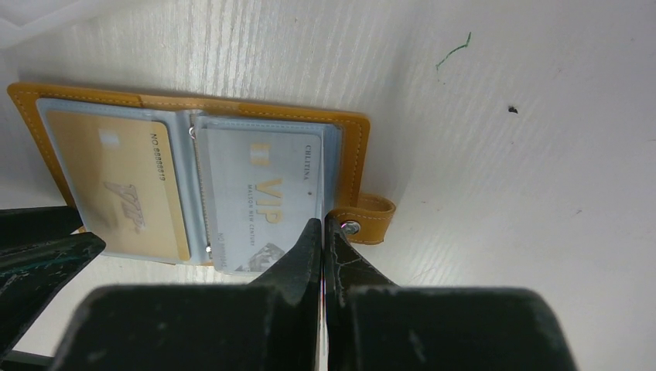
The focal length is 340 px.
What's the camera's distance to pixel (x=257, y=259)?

186 mm.

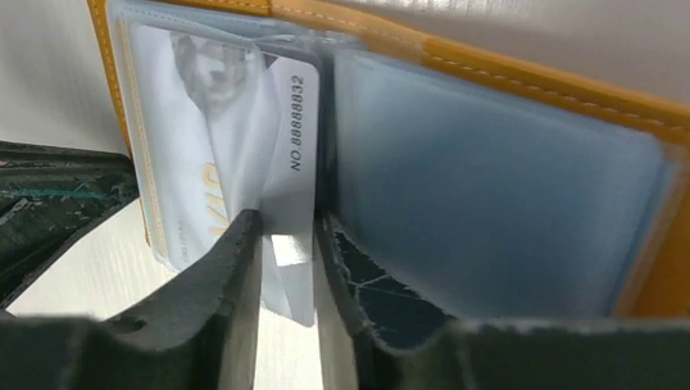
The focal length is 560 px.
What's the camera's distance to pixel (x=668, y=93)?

100 mm.

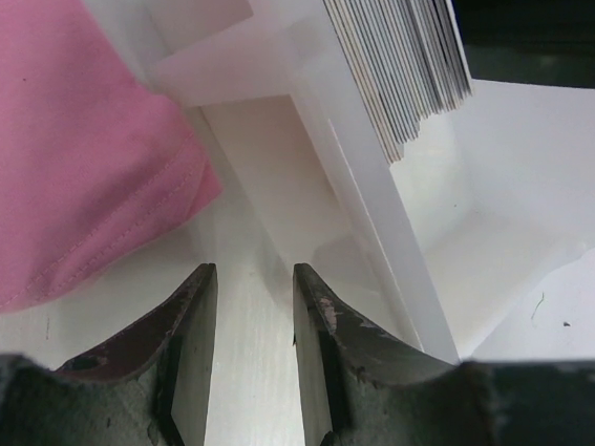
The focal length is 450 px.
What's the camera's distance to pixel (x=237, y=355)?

168 mm.

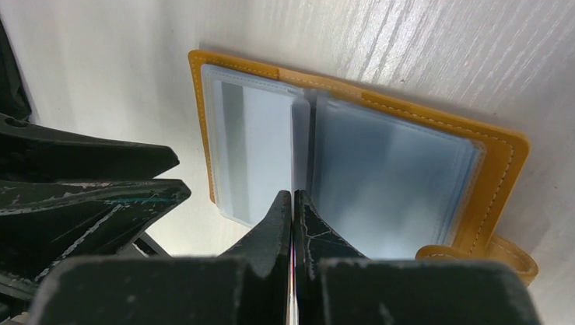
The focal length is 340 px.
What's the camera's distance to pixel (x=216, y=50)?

175 mm.

